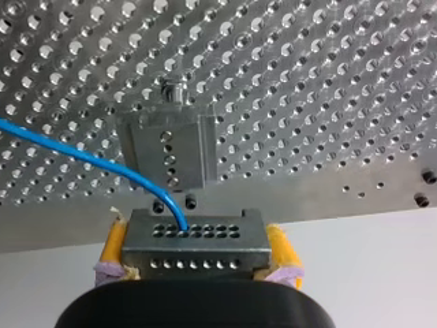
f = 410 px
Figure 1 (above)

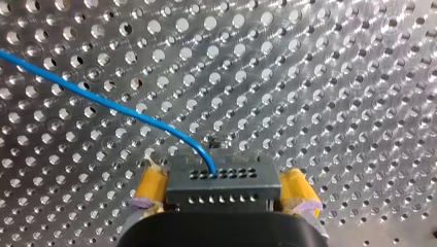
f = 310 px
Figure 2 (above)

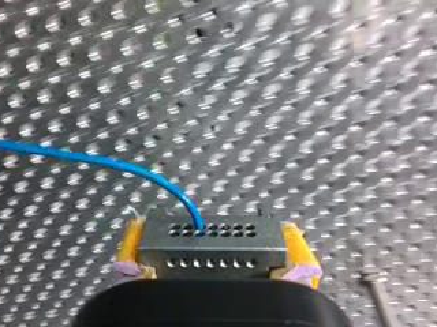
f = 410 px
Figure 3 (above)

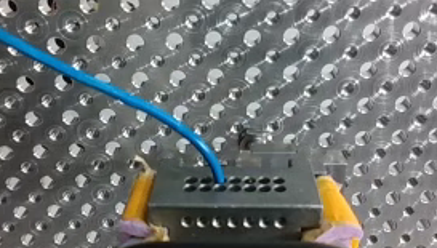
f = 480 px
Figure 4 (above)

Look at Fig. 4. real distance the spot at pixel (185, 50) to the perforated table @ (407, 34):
113 millimeters
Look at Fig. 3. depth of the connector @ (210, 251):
114 millimeters
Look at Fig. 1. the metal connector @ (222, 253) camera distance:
112 millimeters
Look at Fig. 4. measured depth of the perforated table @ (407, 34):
242 millimeters
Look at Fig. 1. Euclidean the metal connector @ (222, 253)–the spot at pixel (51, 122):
235 millimeters
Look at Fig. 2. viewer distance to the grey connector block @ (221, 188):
110 millimeters
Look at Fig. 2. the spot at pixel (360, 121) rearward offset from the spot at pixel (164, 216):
174 millimeters
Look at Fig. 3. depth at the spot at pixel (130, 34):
242 millimeters
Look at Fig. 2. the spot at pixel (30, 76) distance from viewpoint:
232 millimeters
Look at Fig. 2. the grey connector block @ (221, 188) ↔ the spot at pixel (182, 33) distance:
146 millimeters
